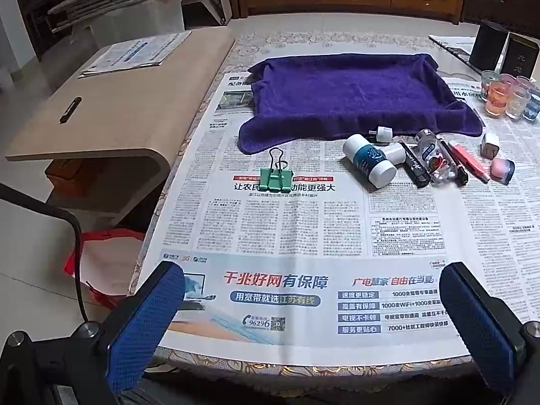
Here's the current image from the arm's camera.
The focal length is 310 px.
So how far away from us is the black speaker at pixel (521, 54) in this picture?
I'd say 53.8 centimeters.

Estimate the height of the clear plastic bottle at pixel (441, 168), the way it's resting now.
I'd say 3.2 centimeters.

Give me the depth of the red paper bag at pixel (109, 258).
About 56.1 centimeters.

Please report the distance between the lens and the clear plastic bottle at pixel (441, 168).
It's 37.8 centimeters away.

